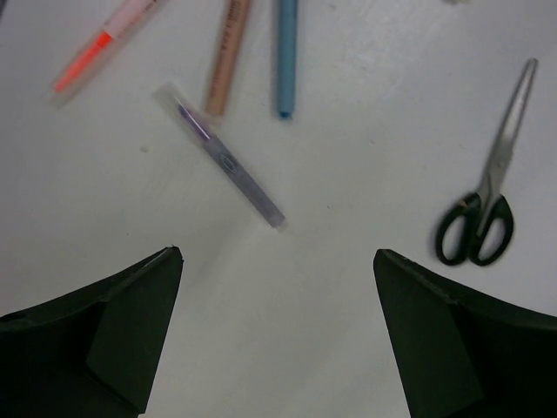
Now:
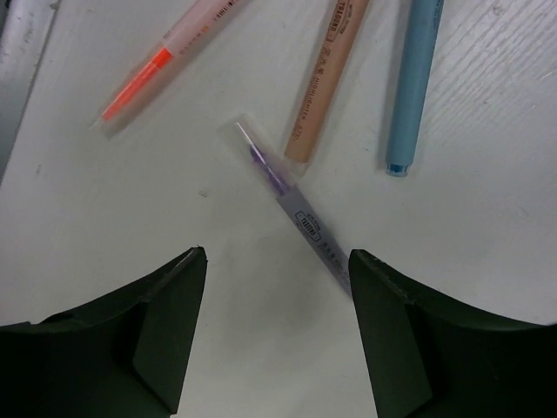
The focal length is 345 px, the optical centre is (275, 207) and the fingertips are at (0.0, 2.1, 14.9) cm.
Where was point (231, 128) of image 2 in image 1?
[162, 93]
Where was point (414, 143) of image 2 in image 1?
[294, 96]
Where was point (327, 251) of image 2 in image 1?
[244, 183]
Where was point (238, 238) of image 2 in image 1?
[175, 182]
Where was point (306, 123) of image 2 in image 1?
[219, 86]
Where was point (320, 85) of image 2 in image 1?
[225, 58]
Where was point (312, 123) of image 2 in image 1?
[223, 85]
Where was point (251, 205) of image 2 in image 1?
[183, 153]
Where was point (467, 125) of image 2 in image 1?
[326, 83]
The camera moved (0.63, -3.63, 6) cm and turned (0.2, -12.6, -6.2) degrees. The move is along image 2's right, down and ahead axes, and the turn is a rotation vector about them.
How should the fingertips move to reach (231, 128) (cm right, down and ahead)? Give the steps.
In image 1: (162, 93)
Lens distortion: small
With the camera's turn undone = (162, 93) rotated by (-0.2, 12.6, 6.2) degrees = (254, 92)
Disparity in y = 92 - 128 = -36 px
Pixels from centre = 92 - 207 = -115 px
Depth = (focal length · move down - pixels from centre · move ahead) / disparity = (345 · (-3.63) - (-115) · 6) / (-36) = (-1252.35 - (-690)) / (-36) = -562.35 / (-36) = 15.6 cm
Right of the camera = (x - centre x) · depth / focal length = (231 - 275) · 15.6 / 345 = -2.0 cm
Down from the camera = (y - centre y) · depth / focal length = (128 - 207) · 15.6 / 345 = -3.6 cm
From the fingertips = (right, down, depth) - fingertips = (-2.0, -3.6, 15.6) - (0.0, 2.1, 14.9) = (-2.0, -5.7, 0.7) cm
Would the fingertips close on that exact spot? no
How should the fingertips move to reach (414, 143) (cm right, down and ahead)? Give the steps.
In image 1: (294, 96)
Lens distortion: small
With the camera's turn undone = (294, 96) rotated by (-0.2, 12.6, 6.2) degrees = (385, 100)
Disparity in y = 100 - 143 = -43 px
Pixels from centre = 100 - 207 = -107 px
Depth = (focal length · move down - pixels from centre · move ahead) / disparity = (345 · (-3.63) - (-107) · 6) / (-43) = (-1252.35 - (-642)) / (-43) = -610.35 / (-43) = 14.2 cm
Right of the camera = (x - centre x) · depth / focal length = (414 - 275) · 14.2 / 345 = 5.7 cm
Down from the camera = (y - centre y) · depth / focal length = (143 - 207) · 14.2 / 345 = -2.6 cm
From the fingertips = (right, down, depth) - fingertips = (5.7, -2.6, 14.2) - (0.0, 2.1, 14.9) = (5.7, -4.7, -0.7) cm
Would the fingertips close on that exact spot? no
